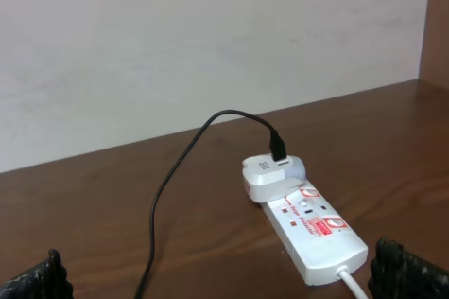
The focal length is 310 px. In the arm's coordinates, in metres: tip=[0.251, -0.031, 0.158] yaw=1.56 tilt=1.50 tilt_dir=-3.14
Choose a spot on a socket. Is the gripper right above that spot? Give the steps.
Socket: pixel (314, 227)
Where the gripper would land: below the picture
Offset right in the picture ≈ 0.079 m
Offset up in the picture ≈ 0.172 m
Picture right, in the arm's axes = (cos(yaw), sin(yaw)) = (cos(1.56), sin(1.56)) = (0.011, 1.000)
Picture up, in the arm's axes = (-sin(yaw), cos(yaw)) = (-1.000, 0.011)
Move = offset right × picture right + offset up × picture up = 0.079 × (0.011, 1.000) + 0.172 × (-1.000, 0.011) = (-0.171, 0.081) m
New position = tip + move = (0.251, -0.031) + (-0.171, 0.081) = (0.080, 0.050) m
Distance to move = √((-0.171)² + 0.081²) = 0.189 m
Lined up (within 0.02 m)? 0.189 ≥ 0.02, so no
